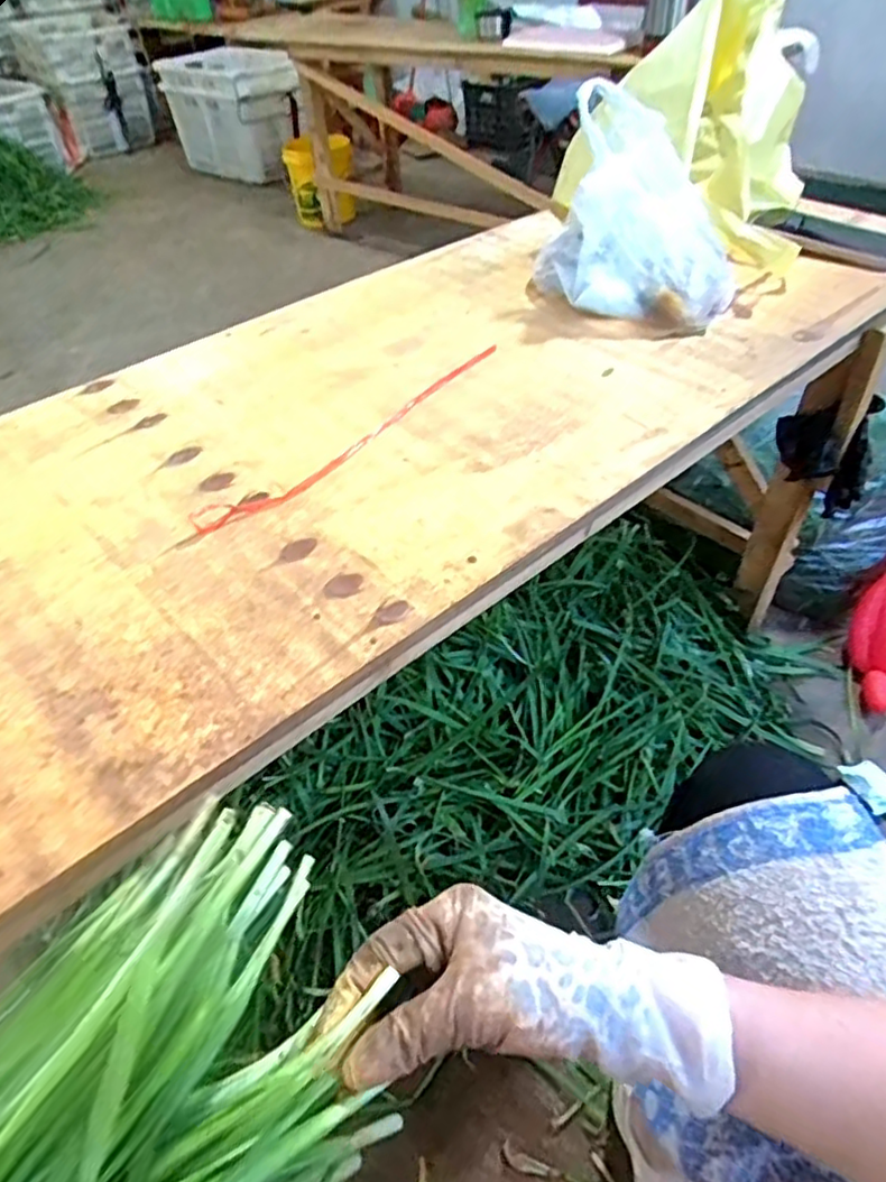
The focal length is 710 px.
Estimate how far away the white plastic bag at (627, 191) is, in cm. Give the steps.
Endpoints: (607, 80), (607, 318)
True size ~ 22.3 cm
Apparent size = 318 - 80 = 238 px
Depth = focal length * true size / apparent size = 710 * 22.3 / 238 = 66.5 cm
